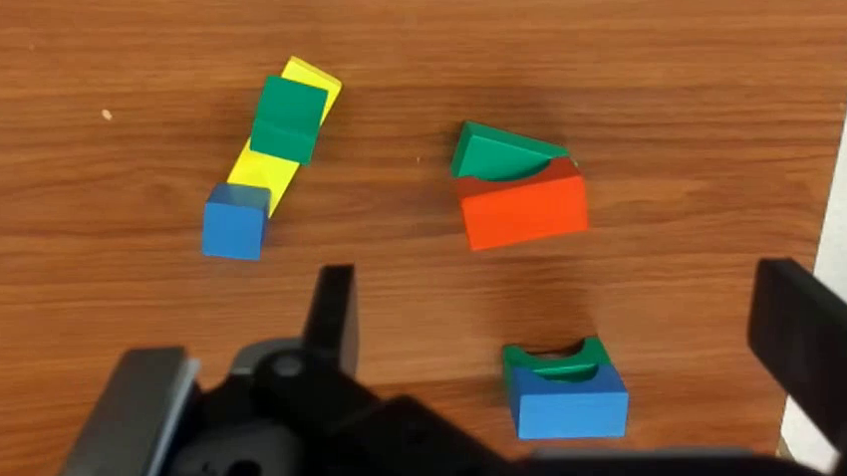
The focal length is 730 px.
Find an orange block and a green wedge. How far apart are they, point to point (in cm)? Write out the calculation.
Orange block: at (528, 208), depth ≈ 37.5 cm
Green wedge: at (505, 149), depth ≈ 38.4 cm
Gap across the image ≈ 3.3 cm
Depth gap = 38.4 − 37.5 = 0.9 cm
Straight-line distance = √(gap across the image² + depth gap²) = √(3.3² + 0.9²) = 3.4 cm
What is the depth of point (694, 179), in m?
0.432
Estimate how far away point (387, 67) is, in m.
0.392
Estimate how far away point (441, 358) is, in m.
0.461
